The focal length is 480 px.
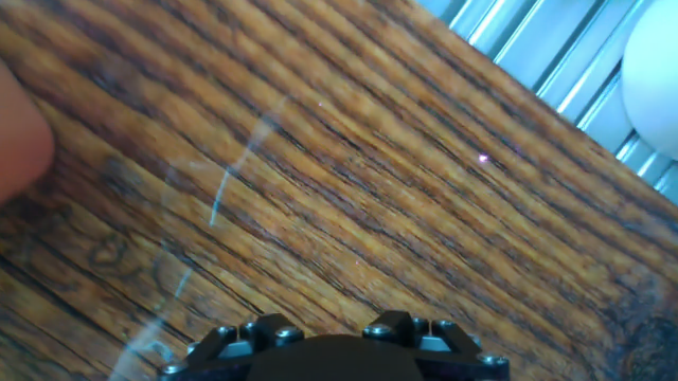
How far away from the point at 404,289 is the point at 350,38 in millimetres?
174

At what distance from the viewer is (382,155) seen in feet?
1.050

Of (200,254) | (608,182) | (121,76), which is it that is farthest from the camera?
(608,182)

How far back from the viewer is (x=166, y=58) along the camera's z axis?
29.7cm

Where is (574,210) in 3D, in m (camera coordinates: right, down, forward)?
(0.165, 0.017, 0.341)

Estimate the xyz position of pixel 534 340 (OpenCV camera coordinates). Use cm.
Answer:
(14.1, 11.3, 35.3)

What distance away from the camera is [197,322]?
0.323 m

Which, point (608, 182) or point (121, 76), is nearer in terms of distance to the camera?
point (121, 76)

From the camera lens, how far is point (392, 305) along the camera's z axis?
1.104 ft

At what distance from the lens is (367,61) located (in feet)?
1.018

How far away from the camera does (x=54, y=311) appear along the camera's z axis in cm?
31.2

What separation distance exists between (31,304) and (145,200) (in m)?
0.100

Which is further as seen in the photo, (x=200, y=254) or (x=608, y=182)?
(x=608, y=182)

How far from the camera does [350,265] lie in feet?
1.079

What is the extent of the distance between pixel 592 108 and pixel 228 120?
24.7 cm

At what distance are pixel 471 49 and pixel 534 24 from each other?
4.5 centimetres

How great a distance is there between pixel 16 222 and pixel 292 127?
183mm

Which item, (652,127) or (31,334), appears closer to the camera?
(31,334)

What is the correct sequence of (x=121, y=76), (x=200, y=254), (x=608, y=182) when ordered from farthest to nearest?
(x=608, y=182) > (x=200, y=254) > (x=121, y=76)

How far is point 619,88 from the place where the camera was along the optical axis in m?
0.332

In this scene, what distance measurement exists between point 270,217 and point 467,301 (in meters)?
0.152

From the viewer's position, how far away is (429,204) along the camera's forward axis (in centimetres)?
32.9

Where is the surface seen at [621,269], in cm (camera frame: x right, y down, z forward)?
(20.4, 6.1, 35.2)
